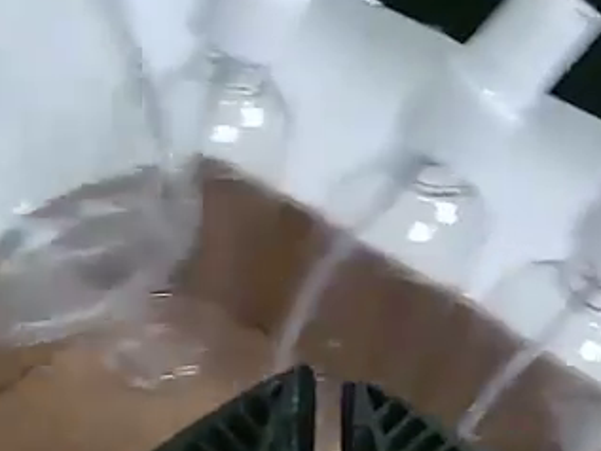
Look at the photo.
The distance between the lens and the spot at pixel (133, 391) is 27.2cm.
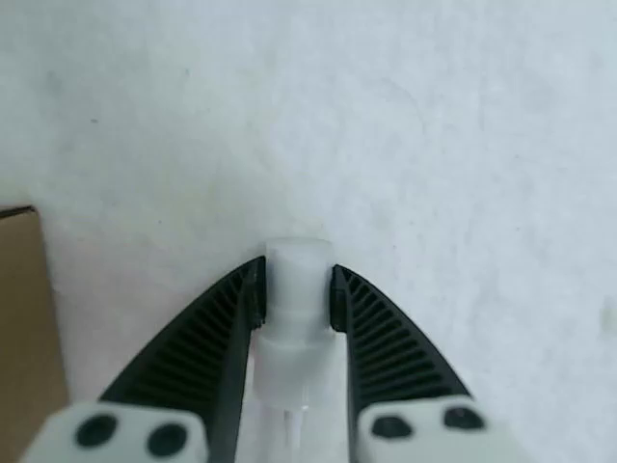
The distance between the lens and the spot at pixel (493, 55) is 14.5cm.
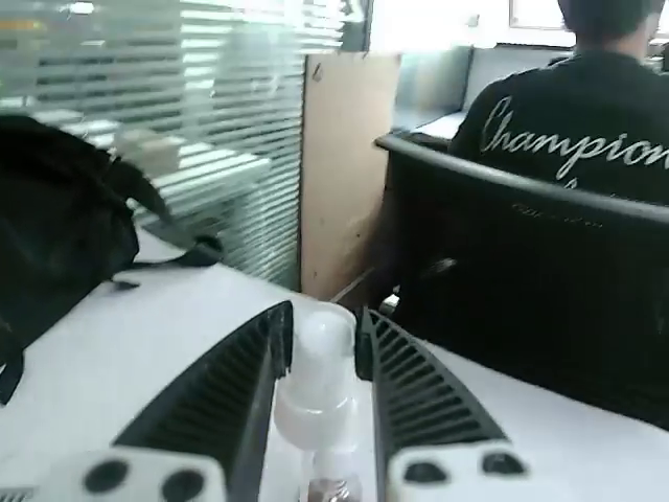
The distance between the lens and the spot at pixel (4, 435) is 39.1cm.
